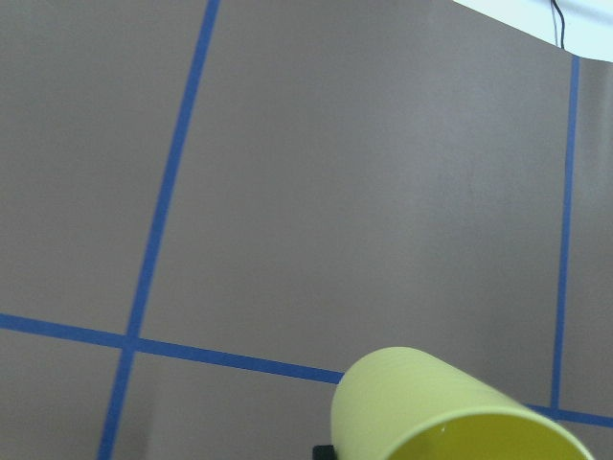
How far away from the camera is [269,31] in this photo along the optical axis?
0.403 metres

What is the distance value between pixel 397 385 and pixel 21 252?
29.5 centimetres

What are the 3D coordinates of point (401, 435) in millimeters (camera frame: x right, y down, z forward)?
(27, 57, 125)

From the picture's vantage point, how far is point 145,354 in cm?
33.8

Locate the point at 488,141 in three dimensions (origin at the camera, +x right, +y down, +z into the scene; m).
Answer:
(0.186, -0.093, 0.455)

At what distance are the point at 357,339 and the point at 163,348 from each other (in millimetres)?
161

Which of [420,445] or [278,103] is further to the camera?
[278,103]

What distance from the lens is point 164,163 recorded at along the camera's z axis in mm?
361

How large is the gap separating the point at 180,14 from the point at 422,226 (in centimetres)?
28.5

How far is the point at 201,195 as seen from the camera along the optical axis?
1.201 feet

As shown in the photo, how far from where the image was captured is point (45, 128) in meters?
0.339

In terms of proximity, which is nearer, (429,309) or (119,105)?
(119,105)

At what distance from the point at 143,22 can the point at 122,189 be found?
0.470ft

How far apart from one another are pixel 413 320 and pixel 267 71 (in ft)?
0.850

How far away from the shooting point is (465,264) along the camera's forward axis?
427mm

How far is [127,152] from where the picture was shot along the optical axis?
35.4cm

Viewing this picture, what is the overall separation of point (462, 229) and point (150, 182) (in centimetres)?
28.8

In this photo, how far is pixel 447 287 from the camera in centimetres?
41.9

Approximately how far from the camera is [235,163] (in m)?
0.377

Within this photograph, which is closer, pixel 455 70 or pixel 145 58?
pixel 145 58

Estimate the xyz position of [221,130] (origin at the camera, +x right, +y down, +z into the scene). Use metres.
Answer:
(-0.072, -0.086, 0.378)

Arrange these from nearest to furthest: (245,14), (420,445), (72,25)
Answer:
(420,445) < (72,25) < (245,14)

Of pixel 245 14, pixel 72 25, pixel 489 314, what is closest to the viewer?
pixel 72 25
